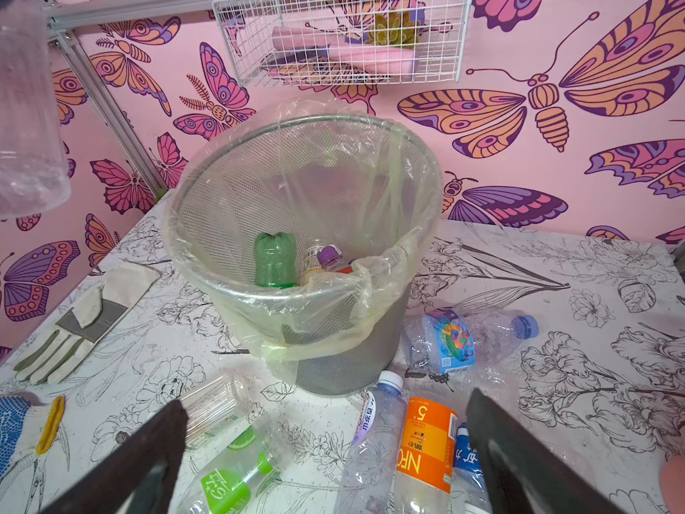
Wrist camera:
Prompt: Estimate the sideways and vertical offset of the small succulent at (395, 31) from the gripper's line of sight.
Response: right: 7.1 cm, up: 14.8 cm

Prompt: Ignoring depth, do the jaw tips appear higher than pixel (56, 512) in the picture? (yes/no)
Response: yes

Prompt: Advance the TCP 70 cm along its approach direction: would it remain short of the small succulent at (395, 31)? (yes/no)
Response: no

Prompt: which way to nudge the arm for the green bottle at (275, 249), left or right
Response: left

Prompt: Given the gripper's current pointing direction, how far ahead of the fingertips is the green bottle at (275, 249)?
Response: 29.2 cm

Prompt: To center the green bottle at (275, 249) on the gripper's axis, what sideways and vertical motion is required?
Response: left: 7.3 cm, down: 8.5 cm

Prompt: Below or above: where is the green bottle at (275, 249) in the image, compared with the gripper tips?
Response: above

